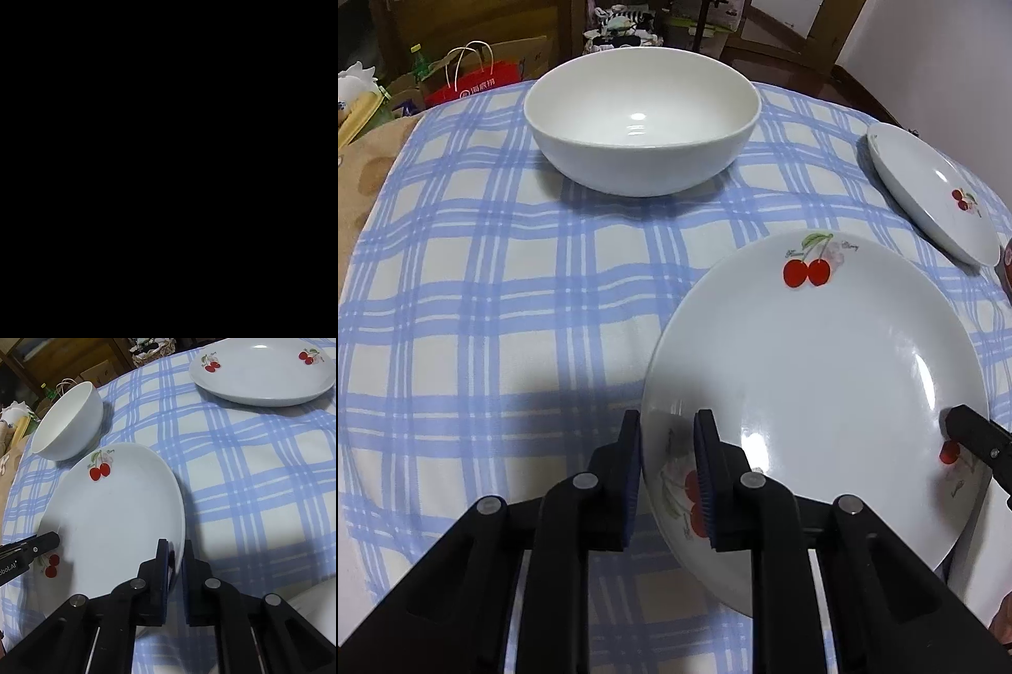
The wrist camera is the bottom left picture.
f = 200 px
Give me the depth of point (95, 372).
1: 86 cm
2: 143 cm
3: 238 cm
1
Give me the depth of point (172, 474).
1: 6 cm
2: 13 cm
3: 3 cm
2
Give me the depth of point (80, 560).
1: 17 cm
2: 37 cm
1
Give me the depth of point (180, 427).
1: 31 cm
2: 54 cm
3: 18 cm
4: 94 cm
3
